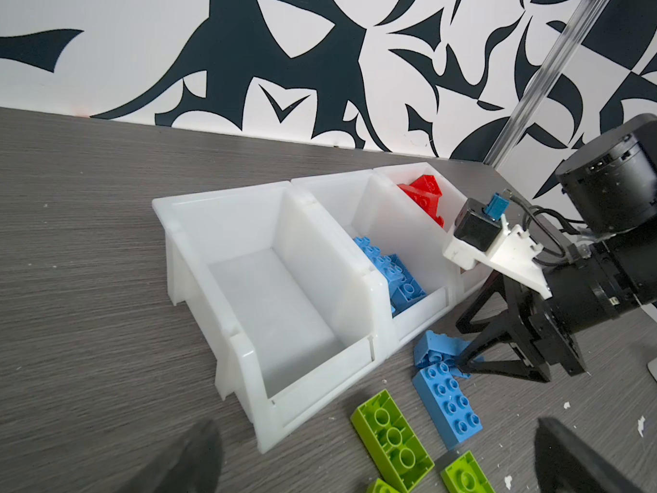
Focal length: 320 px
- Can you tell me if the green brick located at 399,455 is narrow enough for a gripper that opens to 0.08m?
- Yes.
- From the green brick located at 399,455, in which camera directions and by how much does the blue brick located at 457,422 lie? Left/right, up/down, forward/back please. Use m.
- Right 0.053m, up 0.005m, forward 0.038m.
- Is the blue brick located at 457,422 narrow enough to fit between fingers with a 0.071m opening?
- Yes.
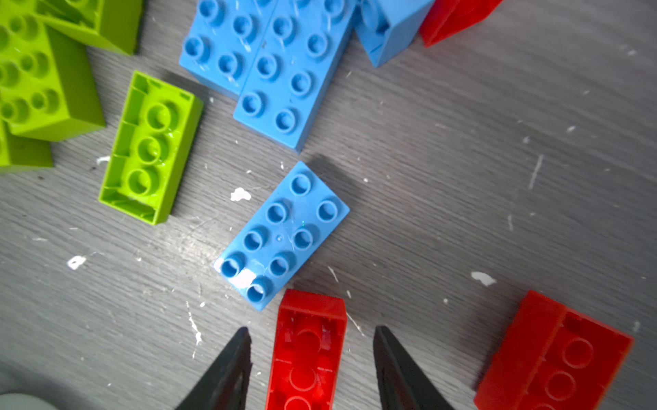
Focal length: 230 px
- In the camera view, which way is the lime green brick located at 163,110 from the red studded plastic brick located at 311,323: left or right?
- Left.
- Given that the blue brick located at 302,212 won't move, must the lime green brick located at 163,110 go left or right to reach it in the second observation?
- Right.
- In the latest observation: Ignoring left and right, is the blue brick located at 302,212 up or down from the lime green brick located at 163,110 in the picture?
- Down.
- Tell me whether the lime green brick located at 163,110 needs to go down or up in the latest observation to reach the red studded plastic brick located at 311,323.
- Down.
